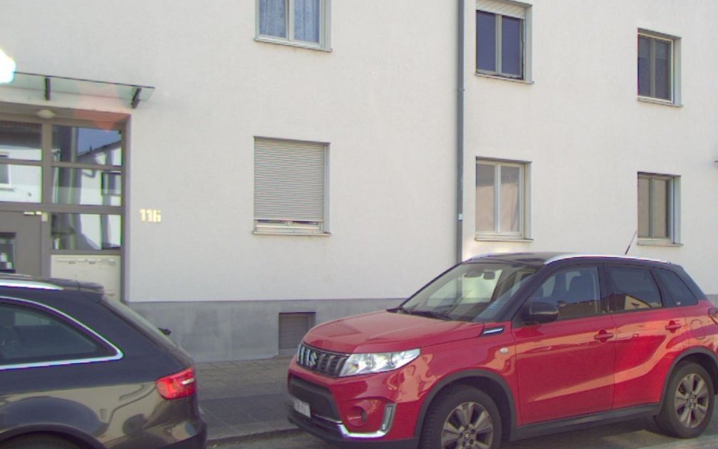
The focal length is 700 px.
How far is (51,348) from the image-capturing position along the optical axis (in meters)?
3.65

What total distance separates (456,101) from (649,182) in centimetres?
487

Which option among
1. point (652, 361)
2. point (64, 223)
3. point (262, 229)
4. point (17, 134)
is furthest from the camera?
point (17, 134)

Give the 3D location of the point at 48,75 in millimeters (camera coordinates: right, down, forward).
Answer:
(-4001, -1842, 9534)

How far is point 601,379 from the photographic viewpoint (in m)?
5.54

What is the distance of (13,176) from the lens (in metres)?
11.0

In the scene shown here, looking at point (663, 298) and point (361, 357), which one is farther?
point (663, 298)

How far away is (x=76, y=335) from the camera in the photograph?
12.9 feet

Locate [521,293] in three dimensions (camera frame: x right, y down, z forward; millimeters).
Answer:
(1247, 510, 5279)

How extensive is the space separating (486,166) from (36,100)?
7067 millimetres

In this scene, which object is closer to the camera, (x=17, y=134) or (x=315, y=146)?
(x=315, y=146)

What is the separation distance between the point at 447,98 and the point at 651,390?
7062 mm

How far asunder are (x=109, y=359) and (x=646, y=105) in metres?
12.5

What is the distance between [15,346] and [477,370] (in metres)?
3.00

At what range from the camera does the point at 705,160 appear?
1443 cm

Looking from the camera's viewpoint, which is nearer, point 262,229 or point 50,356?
point 50,356

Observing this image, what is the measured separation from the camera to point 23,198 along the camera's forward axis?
993cm

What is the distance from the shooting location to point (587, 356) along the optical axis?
548 cm

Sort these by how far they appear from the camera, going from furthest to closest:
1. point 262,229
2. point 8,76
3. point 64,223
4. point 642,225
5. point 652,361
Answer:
point 642,225 → point 64,223 → point 262,229 → point 8,76 → point 652,361

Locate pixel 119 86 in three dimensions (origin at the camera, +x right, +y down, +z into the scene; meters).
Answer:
(-3.22, -1.78, 9.89)

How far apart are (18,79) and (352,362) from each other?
21.9ft

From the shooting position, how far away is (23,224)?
9.94 m

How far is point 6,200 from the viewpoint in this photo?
32.2ft
